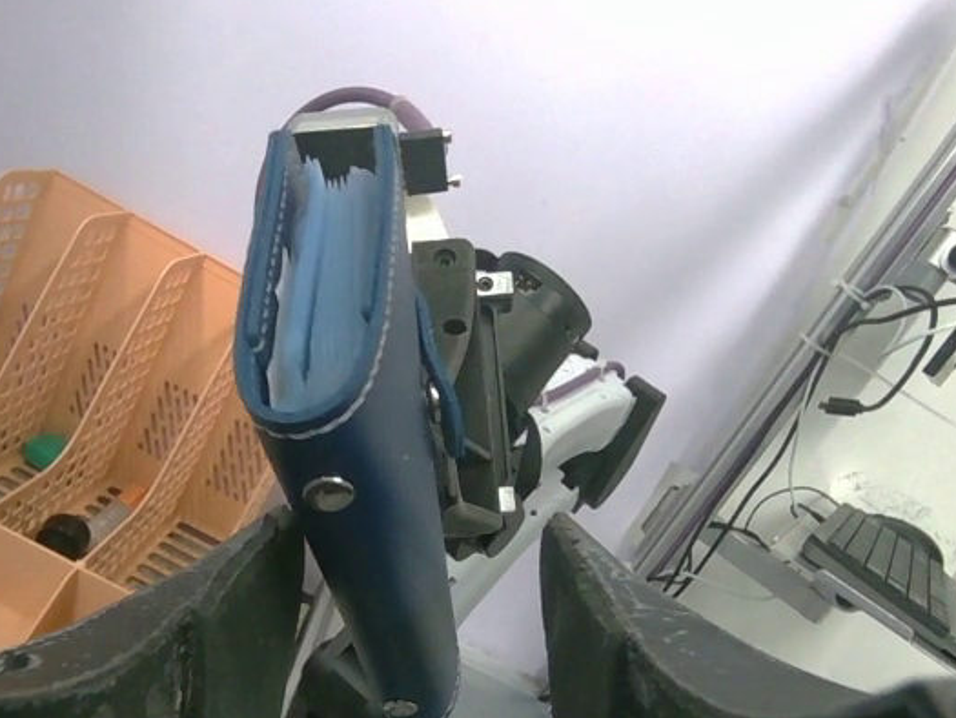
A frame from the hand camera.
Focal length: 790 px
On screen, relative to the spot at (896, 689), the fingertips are higher.
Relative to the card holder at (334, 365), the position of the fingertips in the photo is lower.
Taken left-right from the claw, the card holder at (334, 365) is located 0.4 inches left.
